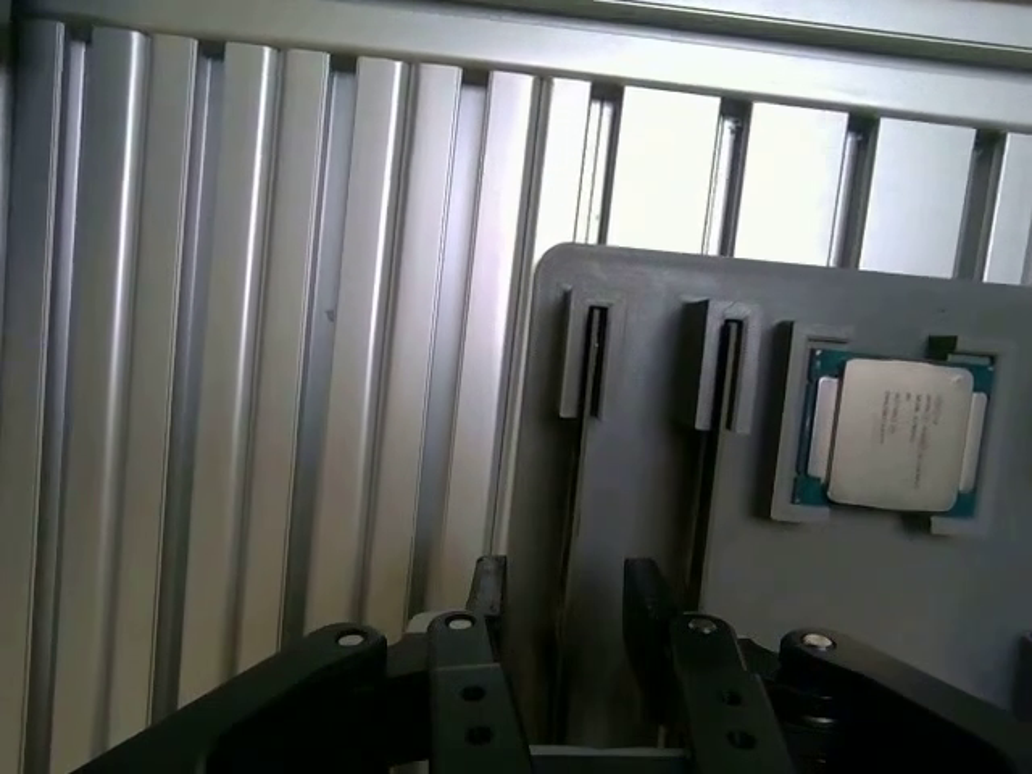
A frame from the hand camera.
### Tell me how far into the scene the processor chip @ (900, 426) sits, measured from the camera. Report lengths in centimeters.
17.8 cm

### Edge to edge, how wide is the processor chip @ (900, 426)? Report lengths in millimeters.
38 mm

